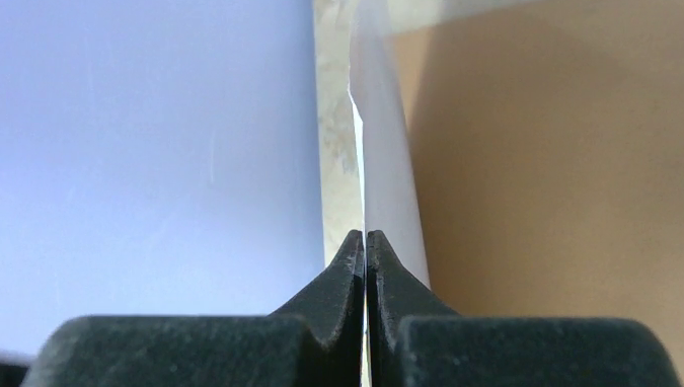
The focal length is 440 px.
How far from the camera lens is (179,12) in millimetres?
500

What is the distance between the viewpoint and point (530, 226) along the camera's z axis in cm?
31.9

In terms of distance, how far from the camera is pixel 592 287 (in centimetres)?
28.4

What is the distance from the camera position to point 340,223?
0.532 meters

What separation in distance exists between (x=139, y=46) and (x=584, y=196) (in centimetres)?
45.4

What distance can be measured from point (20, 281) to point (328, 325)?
0.482 meters

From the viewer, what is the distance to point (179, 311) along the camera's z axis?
20.77 inches

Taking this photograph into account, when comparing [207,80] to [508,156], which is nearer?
[508,156]

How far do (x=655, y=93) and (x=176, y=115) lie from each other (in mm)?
454

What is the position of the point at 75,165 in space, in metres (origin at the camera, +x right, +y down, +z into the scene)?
(-0.267, -0.028, 0.458)

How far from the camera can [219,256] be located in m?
0.549

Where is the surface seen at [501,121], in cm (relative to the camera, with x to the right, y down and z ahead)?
(12.2, -5.6, 33.0)

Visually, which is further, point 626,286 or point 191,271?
point 191,271

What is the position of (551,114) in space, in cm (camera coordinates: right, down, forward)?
(14.6, -5.5, 29.6)

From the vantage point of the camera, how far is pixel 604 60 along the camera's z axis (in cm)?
26.4

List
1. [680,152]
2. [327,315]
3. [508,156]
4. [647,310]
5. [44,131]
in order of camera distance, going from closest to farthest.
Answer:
[327,315] → [680,152] → [647,310] → [508,156] → [44,131]

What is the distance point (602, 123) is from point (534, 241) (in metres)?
0.097

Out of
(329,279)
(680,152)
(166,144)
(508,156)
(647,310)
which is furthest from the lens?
(166,144)

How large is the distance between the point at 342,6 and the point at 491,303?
1.135ft

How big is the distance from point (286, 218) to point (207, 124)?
15.8 centimetres

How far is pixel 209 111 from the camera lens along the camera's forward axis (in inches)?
20.76

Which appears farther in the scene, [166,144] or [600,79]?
[166,144]

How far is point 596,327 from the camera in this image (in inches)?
1.28
